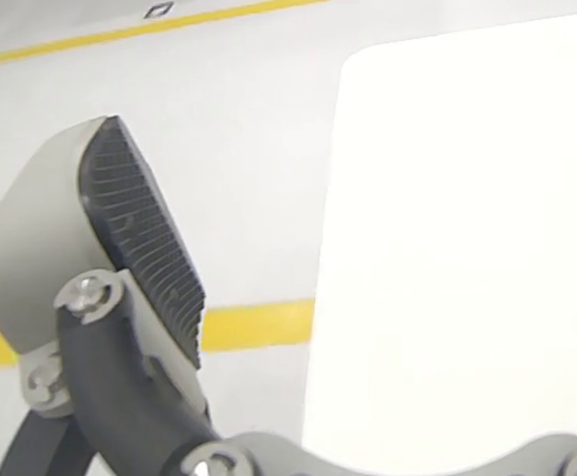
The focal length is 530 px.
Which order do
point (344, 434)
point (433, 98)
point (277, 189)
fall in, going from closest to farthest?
1. point (344, 434)
2. point (433, 98)
3. point (277, 189)

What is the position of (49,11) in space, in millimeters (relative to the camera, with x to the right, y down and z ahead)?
(-1262, -1187, 2933)

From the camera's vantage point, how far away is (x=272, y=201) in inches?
59.70

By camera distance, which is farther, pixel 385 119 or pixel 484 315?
pixel 385 119

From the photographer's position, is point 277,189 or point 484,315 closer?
point 484,315

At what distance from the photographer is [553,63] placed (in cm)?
39.9

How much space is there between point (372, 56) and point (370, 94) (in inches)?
2.23

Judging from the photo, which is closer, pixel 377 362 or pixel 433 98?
pixel 377 362

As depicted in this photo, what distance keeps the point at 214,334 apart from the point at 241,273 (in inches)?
6.27

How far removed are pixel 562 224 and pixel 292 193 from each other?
120.8 centimetres

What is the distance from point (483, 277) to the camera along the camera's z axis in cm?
31.9

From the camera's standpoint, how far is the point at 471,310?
31.1 centimetres

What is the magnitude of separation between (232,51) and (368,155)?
181.7cm

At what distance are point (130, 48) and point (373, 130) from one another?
2197 millimetres

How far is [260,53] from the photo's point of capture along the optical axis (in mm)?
1994

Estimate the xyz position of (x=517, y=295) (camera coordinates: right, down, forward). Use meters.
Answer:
(0.134, 0.037, 0.304)

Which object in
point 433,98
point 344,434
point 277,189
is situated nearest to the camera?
point 344,434

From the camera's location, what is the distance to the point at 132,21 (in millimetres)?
2533

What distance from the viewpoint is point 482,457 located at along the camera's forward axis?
26.8cm

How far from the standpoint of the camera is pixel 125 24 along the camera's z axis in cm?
254.0

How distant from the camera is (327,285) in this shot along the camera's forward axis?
1.181ft

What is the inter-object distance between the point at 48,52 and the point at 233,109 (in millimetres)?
1263

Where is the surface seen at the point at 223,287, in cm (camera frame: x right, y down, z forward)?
(-15.2, 11.7, 140.6)
